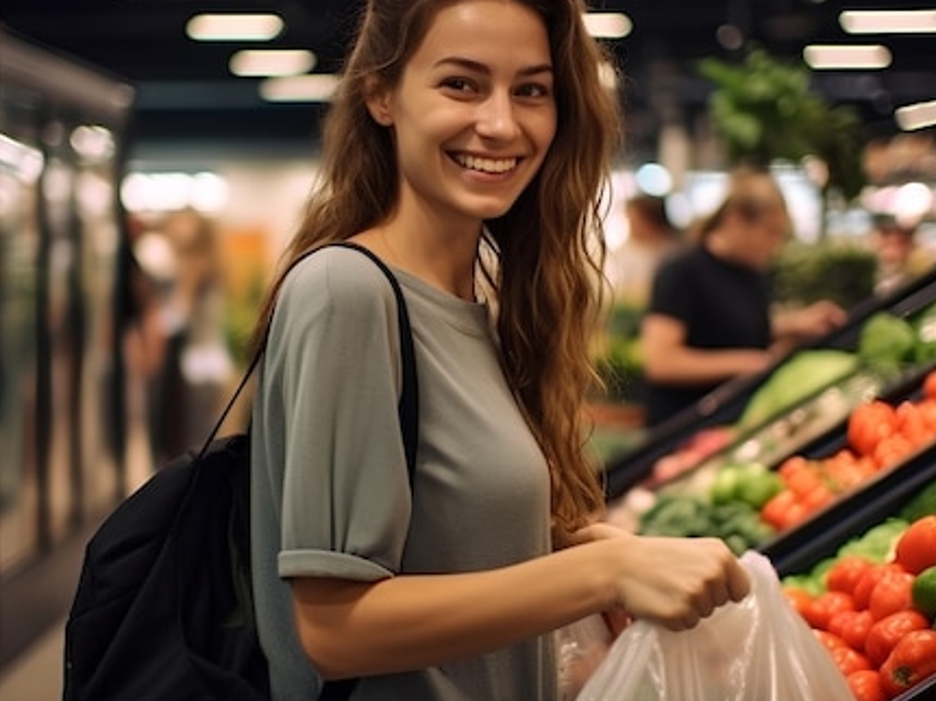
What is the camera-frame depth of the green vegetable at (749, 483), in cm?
482.0
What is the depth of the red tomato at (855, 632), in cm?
324.8
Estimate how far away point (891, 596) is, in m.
3.236
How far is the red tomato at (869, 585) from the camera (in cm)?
336.3
